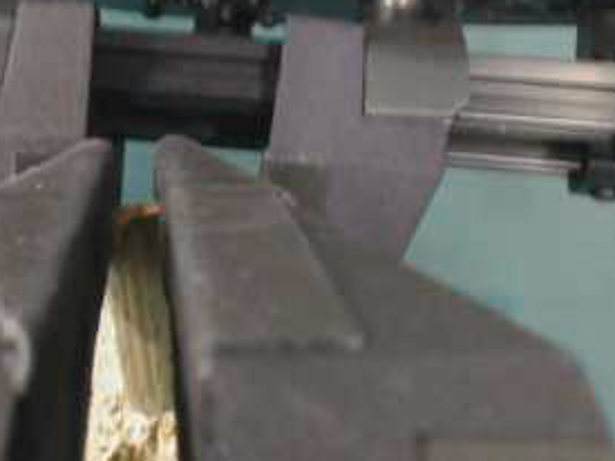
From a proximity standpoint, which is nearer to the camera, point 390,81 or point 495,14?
point 390,81

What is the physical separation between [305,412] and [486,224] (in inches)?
8.07

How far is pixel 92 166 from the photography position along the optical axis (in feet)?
0.469

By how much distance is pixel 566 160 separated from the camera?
0.228 m

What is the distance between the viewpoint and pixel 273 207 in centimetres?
12.7

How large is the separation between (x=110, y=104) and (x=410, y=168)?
49 mm

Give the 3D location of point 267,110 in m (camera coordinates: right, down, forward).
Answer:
(-0.006, -0.017, 0.209)

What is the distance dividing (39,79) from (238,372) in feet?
0.369

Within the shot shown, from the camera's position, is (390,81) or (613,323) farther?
(613,323)

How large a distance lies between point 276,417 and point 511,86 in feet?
0.450

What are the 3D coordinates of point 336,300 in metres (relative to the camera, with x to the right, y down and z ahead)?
(0.002, 0.005, 0.102)

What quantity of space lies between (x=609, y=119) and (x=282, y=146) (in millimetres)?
51

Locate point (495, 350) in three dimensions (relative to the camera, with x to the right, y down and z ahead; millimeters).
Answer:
(12, 7, 93)

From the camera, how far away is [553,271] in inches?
10.99

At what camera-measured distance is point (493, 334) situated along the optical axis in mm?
96

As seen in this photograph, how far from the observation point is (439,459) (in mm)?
81

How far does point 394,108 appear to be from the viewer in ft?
0.632

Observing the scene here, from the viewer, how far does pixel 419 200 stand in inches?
7.64

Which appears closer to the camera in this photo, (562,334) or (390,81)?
(390,81)

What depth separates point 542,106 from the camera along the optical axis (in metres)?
0.213
